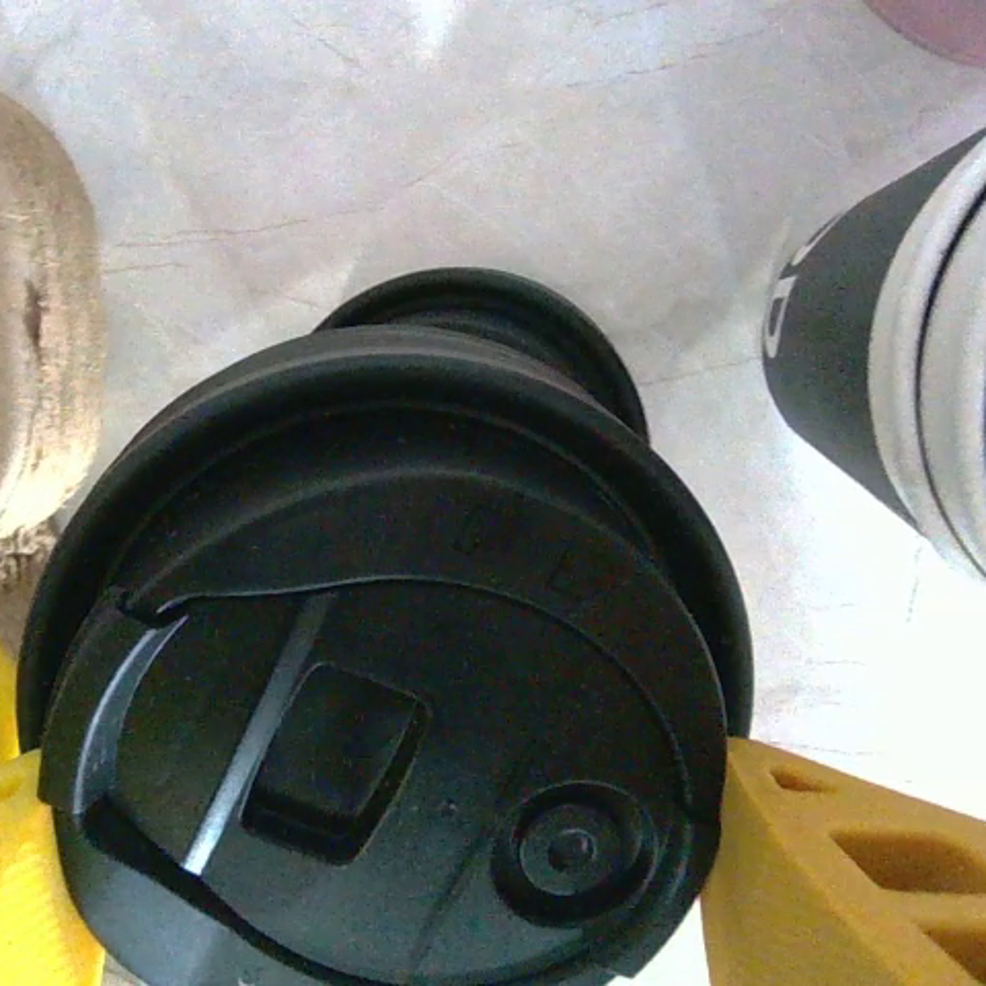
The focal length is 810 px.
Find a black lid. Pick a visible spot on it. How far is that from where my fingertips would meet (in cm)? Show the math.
Where the fingertips would meet: at (399, 800), depth: about 9.3 cm
Black lid: at (385, 652), depth: about 7.6 cm
Forward = object depth - fingertip depth = 7.6 - 9.3 = -1.7 cm
Right of the fingertips: about -0.2 cm
Down from the fingertips: about -2.0 cm
Total distance = sqrt(forward^2 + right^2 + down^2) = sqrt((-1.7)^2 + (-0.2)^2 + (-2.0)^2) = 2.6 cm
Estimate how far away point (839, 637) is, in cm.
21.8
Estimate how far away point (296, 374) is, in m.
0.084
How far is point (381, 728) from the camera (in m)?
0.078
